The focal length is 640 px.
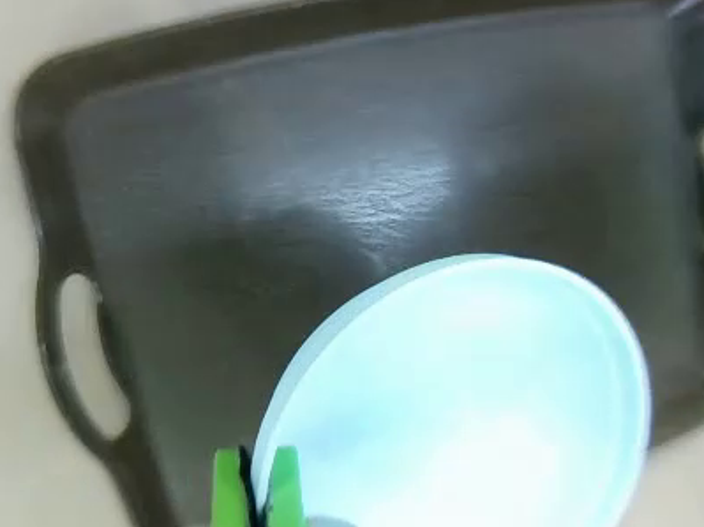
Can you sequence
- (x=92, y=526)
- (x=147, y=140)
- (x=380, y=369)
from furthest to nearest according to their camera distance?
(x=92, y=526) > (x=147, y=140) > (x=380, y=369)

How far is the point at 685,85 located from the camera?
35.2cm

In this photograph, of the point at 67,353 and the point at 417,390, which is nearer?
the point at 417,390

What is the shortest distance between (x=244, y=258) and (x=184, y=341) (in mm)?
53

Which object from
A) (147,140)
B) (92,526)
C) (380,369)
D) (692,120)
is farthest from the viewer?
(692,120)

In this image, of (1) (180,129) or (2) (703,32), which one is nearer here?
(1) (180,129)

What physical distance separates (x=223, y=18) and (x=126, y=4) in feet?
0.191

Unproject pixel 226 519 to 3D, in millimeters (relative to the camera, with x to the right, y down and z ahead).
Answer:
(-23, 48, 113)

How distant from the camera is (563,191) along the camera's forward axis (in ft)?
1.132

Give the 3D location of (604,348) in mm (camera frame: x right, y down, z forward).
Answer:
(67, 22, 160)

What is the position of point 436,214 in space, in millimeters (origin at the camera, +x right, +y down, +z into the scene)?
(44, -26, 332)

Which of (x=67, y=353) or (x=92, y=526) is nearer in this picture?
(x=67, y=353)

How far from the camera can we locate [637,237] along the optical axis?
36.0cm

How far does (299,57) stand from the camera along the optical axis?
0.306m

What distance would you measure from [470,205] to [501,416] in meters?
0.188

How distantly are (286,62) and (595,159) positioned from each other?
7.12 inches

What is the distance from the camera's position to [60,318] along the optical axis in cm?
29.3

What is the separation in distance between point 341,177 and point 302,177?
2.0 centimetres

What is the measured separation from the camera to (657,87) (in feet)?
1.144

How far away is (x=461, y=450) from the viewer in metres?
0.162

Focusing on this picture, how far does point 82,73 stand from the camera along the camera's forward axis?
272 millimetres

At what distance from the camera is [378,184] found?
323 mm

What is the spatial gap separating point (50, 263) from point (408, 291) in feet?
0.666
